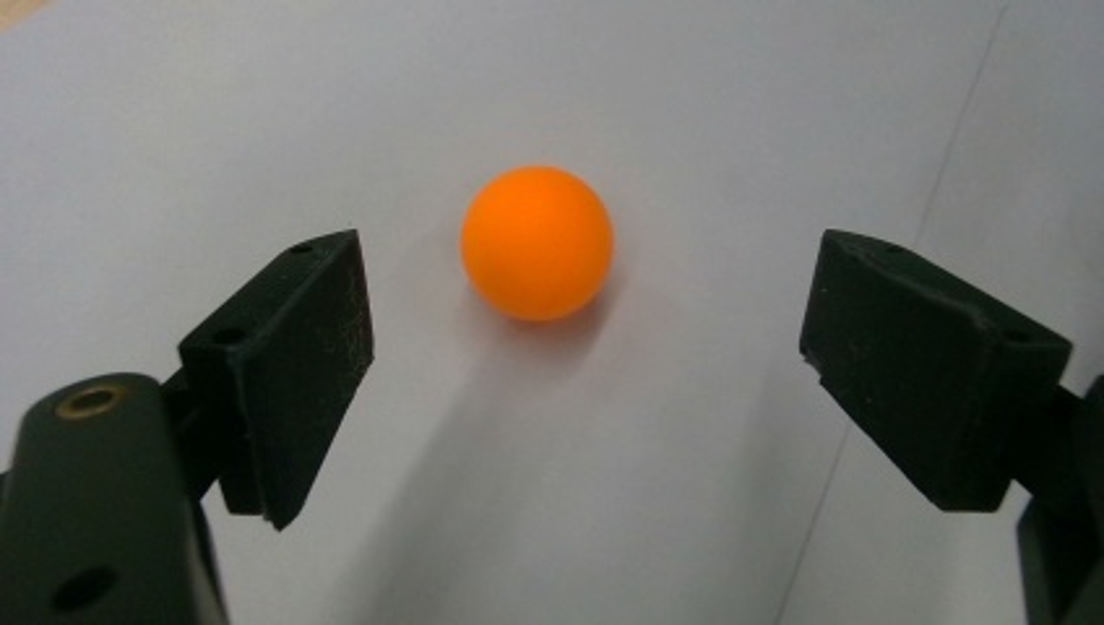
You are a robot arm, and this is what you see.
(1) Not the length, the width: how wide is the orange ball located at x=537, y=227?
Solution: Around 3.7 cm across.
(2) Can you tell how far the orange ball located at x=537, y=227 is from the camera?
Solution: 13.1 cm or so.
